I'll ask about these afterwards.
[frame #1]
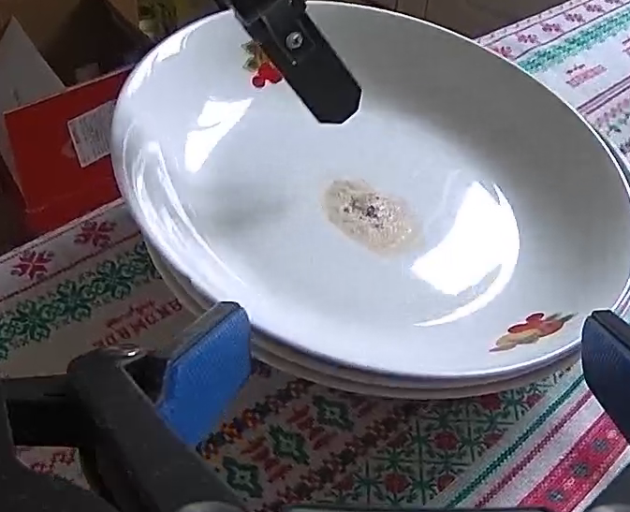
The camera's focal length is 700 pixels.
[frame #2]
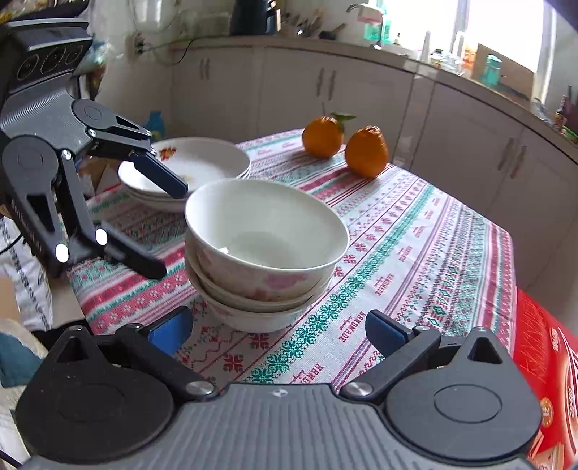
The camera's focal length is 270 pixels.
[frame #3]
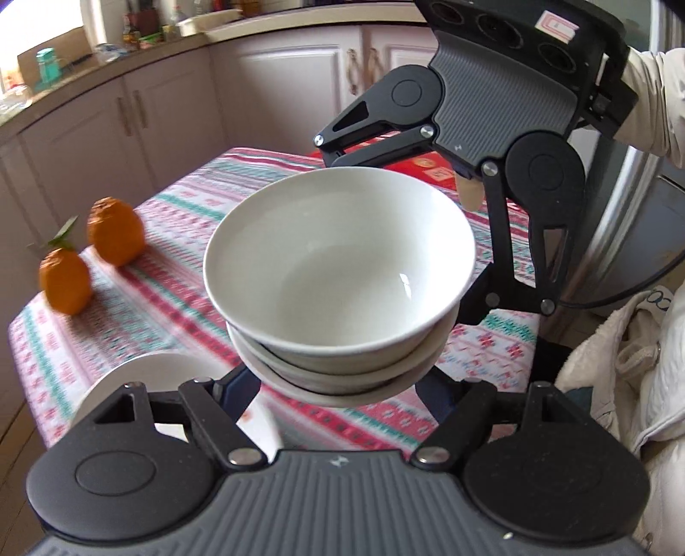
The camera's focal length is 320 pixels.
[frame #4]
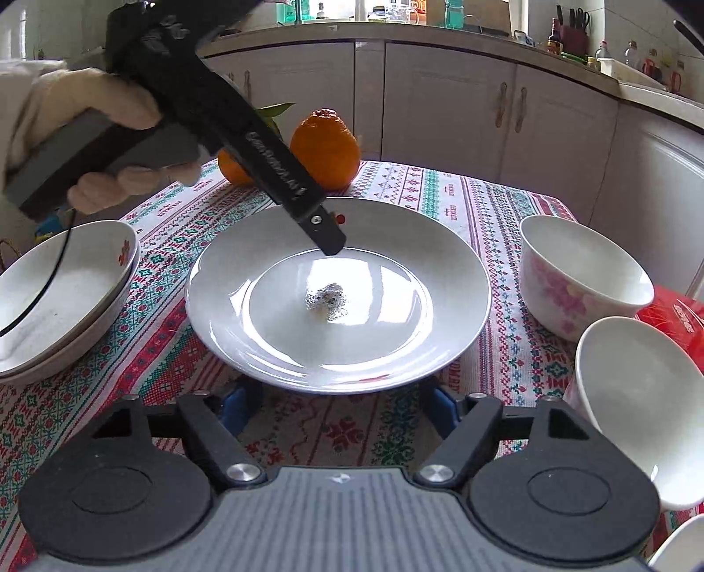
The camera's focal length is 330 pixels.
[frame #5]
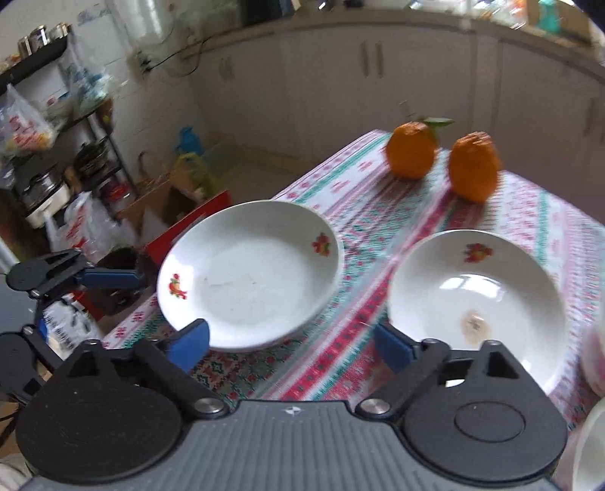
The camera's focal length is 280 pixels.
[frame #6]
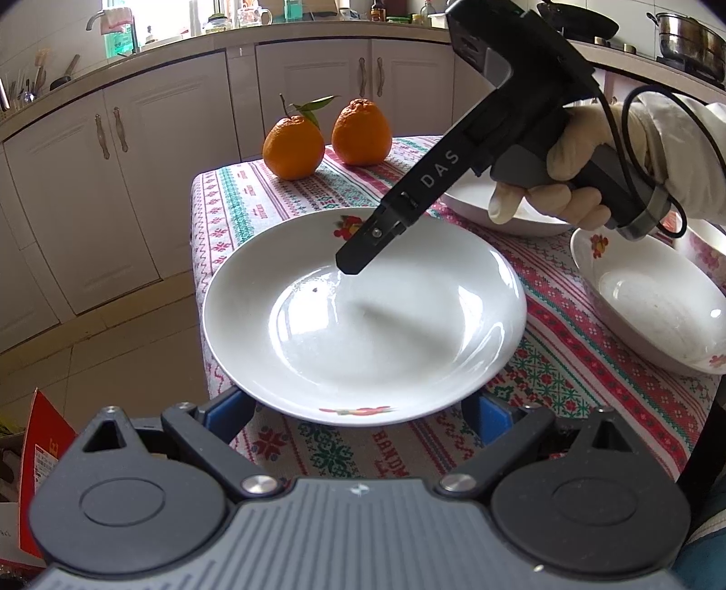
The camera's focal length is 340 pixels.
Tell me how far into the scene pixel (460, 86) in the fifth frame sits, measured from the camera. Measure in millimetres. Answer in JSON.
{"value_mm": 679}
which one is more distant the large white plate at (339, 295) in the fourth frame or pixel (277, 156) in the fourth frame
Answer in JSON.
{"value": "large white plate at (339, 295) in the fourth frame"}
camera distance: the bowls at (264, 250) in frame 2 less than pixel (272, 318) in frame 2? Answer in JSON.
{"value": false}
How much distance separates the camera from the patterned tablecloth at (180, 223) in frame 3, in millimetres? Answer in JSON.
{"value_mm": 417}
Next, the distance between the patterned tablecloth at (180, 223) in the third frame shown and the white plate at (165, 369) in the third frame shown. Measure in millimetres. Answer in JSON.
{"value_mm": 274}
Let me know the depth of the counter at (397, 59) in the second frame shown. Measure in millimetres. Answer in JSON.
{"value_mm": 765}
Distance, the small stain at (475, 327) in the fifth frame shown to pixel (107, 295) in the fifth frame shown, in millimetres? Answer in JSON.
{"value_mm": 1064}
